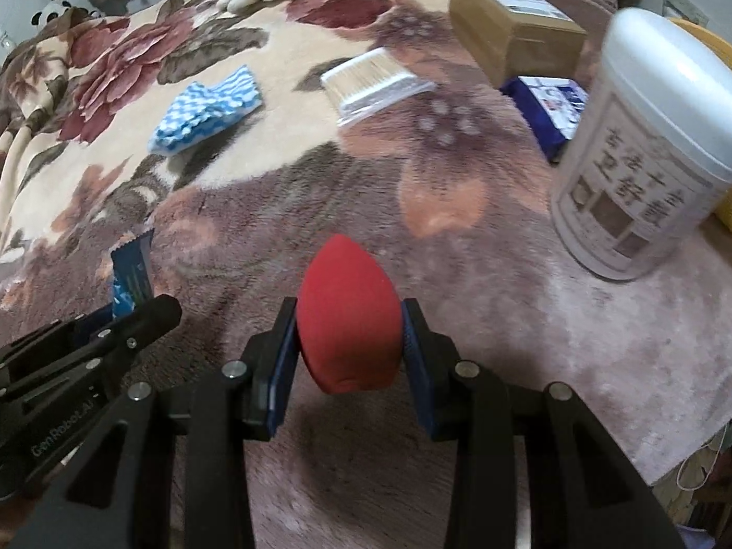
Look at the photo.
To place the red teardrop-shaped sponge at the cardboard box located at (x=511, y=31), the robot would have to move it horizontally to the right in the image.
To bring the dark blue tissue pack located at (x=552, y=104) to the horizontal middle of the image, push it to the left.
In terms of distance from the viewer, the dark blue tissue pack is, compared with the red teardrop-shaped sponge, farther.
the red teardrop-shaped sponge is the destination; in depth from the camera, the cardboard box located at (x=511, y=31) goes closer
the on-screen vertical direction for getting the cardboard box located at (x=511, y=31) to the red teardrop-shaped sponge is down
